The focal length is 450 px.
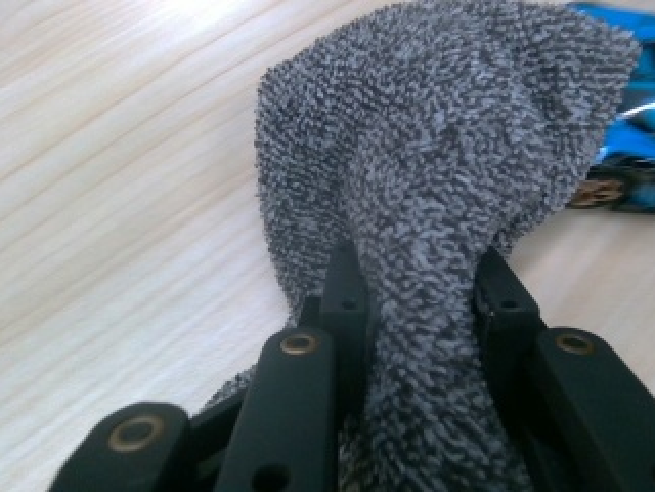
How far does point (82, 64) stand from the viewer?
16.1 cm

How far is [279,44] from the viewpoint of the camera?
16.3 centimetres

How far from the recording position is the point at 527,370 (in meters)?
0.069

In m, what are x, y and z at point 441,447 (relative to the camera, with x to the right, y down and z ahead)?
(0.017, 0.029, 0.063)

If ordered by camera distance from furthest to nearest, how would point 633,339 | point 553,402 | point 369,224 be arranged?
point 633,339 → point 369,224 → point 553,402

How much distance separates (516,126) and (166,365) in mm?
112

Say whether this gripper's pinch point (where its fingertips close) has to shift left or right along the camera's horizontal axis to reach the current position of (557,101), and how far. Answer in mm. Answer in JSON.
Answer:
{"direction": "right", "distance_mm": 25}

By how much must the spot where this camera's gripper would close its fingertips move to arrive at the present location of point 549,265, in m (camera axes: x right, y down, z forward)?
(0.052, -0.001, 0.025)

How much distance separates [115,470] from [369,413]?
0.037m

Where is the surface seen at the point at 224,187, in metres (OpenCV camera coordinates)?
(-0.033, -0.019, 0.147)

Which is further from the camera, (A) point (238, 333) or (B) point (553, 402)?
(A) point (238, 333)

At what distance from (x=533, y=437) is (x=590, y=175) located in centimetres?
9.4

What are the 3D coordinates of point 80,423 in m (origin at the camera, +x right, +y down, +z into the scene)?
(-0.068, 0.049, 0.128)

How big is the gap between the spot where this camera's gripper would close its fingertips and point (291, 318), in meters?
0.033

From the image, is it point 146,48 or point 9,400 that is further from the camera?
point 146,48

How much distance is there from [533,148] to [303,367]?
55mm

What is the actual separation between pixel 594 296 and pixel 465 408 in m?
0.095

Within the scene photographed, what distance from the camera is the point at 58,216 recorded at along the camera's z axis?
0.478 feet

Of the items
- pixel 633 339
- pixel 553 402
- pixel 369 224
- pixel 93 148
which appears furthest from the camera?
pixel 93 148

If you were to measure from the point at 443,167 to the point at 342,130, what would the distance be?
2.5cm

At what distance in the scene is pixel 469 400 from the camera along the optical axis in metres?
0.066

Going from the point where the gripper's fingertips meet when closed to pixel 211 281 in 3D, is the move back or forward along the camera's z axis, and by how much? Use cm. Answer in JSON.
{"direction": "forward", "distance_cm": 2.7}

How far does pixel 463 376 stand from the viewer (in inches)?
2.66

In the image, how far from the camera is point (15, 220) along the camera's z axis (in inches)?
5.72

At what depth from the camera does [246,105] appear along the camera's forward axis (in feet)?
0.511

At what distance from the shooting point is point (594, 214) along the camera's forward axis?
14.2 cm

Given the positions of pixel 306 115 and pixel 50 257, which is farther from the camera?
pixel 50 257
